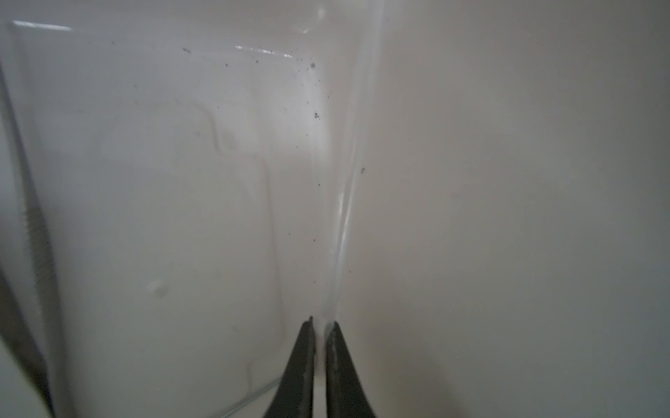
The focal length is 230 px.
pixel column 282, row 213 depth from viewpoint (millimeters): 114
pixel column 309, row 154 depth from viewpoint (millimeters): 116
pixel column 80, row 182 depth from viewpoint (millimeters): 81
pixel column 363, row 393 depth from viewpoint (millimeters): 61
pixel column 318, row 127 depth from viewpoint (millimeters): 118
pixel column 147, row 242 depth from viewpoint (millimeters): 93
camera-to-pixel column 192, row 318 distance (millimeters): 105
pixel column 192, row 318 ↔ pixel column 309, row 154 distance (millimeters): 88
